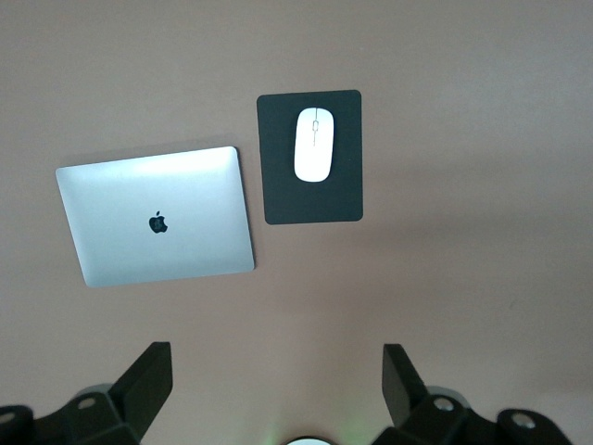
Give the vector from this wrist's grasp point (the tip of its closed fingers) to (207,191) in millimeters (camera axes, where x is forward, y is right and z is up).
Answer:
(424, -141, 120)

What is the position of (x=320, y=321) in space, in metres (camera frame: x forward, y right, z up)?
(0.650, 0.037, -0.171)

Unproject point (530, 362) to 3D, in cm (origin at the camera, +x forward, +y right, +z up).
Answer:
(66.3, 43.0, -25.2)

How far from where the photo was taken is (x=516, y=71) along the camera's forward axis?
548mm

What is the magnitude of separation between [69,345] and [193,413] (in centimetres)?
26.8

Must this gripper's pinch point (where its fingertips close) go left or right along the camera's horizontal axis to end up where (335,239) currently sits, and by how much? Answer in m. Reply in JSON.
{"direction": "right", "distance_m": 0.072}

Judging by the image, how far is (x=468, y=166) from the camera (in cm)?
58.2

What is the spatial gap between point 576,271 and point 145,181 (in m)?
0.752

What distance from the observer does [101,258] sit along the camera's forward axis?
62.4 cm

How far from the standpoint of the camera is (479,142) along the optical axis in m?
0.573

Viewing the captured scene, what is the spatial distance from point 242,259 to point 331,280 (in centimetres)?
15.9

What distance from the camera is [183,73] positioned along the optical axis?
1.827 feet

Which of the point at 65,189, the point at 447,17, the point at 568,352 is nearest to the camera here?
the point at 447,17

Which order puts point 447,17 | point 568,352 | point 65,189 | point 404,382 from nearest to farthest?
point 404,382
point 447,17
point 65,189
point 568,352

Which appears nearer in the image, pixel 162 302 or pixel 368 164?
pixel 368 164

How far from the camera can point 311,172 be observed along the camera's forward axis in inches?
22.64

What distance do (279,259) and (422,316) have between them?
0.910 ft

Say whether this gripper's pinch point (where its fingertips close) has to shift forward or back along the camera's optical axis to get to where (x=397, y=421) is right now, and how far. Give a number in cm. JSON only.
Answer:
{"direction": "back", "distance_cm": 4.0}

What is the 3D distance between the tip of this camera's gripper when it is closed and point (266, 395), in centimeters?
58.8

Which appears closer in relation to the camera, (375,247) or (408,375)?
(408,375)

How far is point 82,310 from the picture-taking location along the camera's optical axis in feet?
2.141

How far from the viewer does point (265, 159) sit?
0.586 m

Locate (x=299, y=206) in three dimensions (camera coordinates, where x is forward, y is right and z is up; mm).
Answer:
(602, 0, 34)

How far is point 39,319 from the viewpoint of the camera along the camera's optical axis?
0.658m

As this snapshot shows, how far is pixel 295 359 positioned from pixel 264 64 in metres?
0.513

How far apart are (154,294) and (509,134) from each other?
658 millimetres

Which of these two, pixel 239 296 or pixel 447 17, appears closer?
pixel 447 17
